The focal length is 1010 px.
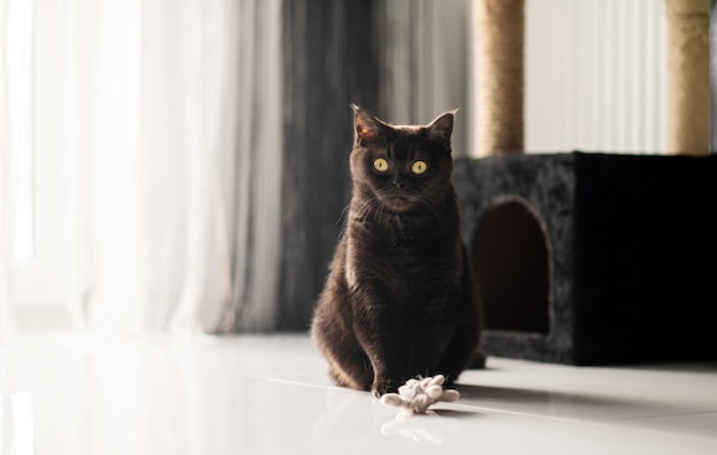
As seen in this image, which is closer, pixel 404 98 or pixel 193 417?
pixel 193 417

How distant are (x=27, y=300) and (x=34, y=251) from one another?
139 millimetres

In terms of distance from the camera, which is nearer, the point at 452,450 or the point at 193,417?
the point at 452,450

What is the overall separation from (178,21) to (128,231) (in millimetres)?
628

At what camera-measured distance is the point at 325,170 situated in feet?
10.5

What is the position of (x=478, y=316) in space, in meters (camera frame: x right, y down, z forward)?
(0.22, 0.16, 1.82)

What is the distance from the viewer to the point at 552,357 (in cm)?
233

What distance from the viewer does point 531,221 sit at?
2.62 meters

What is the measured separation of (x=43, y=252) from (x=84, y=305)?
7.5 inches

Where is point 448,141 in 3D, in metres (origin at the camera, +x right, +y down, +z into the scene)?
(0.15, -0.14, 1.68)

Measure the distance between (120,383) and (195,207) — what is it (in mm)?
1122

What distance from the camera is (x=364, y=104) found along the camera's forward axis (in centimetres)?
329

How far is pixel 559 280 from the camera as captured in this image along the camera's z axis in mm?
2311

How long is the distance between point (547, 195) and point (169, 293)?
117 centimetres

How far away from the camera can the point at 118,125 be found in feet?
9.19

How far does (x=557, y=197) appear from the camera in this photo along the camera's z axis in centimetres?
231

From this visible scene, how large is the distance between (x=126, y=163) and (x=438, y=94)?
117 cm

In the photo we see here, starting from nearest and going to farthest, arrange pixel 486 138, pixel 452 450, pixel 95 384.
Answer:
pixel 452 450, pixel 95 384, pixel 486 138

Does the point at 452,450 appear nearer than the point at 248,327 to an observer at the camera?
Yes

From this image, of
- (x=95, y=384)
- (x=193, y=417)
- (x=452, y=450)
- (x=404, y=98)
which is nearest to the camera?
(x=452, y=450)

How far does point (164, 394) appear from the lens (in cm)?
175

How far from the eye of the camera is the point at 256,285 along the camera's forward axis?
10.2 ft

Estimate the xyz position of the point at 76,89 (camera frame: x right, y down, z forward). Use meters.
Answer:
(-0.76, -0.37, 2.72)
